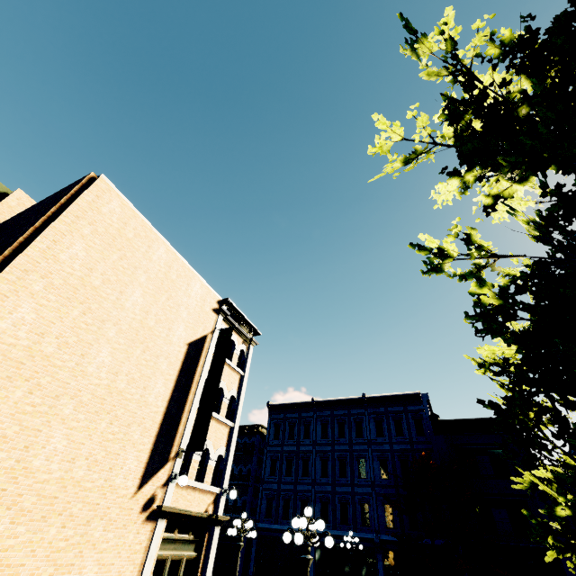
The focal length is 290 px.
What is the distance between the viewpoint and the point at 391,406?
84.1 ft

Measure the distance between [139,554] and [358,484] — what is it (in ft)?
63.9

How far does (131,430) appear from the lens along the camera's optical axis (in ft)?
29.0

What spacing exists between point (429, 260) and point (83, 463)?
9617 millimetres

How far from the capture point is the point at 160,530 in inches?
351

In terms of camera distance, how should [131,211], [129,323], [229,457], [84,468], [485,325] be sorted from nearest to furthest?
[485,325]
[84,468]
[129,323]
[131,211]
[229,457]

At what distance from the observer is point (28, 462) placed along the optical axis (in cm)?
650

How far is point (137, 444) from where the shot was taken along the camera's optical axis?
29.2ft

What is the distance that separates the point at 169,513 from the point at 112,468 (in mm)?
2684

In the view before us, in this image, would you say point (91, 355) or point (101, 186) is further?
point (101, 186)

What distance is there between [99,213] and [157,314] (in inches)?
153

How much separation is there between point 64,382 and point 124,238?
4.99 metres

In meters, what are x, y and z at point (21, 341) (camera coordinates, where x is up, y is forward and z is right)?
(-1.28, 6.86, -6.36)

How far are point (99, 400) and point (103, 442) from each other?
1.12 meters

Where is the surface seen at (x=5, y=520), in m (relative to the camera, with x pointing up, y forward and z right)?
(-4.83, 5.98, -5.86)

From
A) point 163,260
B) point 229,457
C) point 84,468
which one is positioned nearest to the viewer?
point 84,468

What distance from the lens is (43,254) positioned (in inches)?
303

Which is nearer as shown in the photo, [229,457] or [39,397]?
[39,397]

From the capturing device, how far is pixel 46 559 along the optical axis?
21.1 feet

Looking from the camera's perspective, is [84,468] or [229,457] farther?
[229,457]

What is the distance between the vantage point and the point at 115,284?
371 inches

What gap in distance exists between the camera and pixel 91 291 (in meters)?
8.66

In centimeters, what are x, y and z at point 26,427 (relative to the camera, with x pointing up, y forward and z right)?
(-321, 661, -600)
